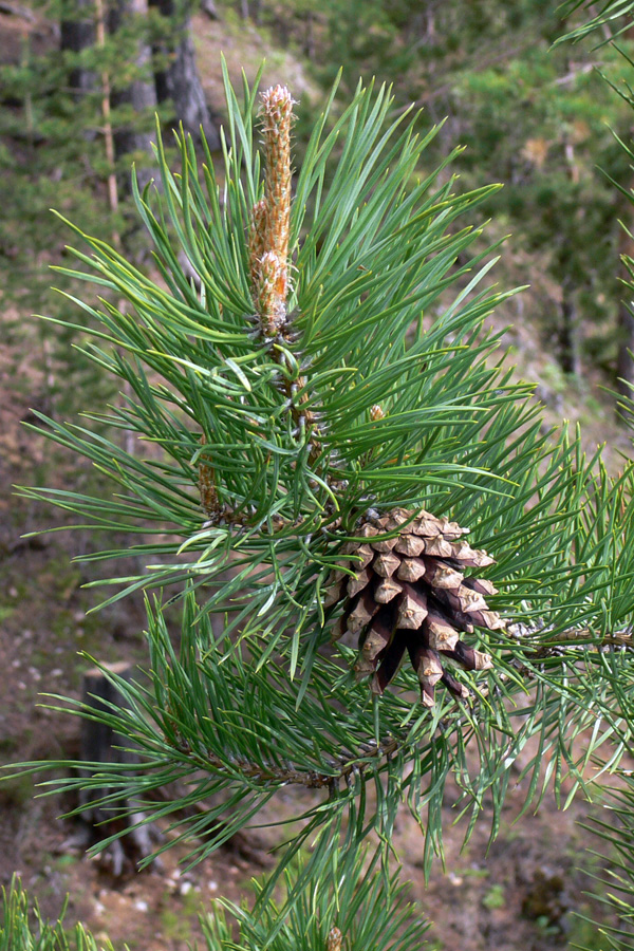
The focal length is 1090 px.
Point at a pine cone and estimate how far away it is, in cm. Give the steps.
Pixel: (414, 599)
Edge pixels: (393, 510), (433, 703)
Span in pixels = √((433 - 393)² + (703 - 510)²) = 197 px
Real span ≈ 5.2 cm
Depth = focal length × real span / span in pixels = 1090 × 5.2 / 197 = 28.8 cm
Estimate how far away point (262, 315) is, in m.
0.278
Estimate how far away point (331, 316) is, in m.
0.276
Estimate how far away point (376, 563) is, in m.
0.287
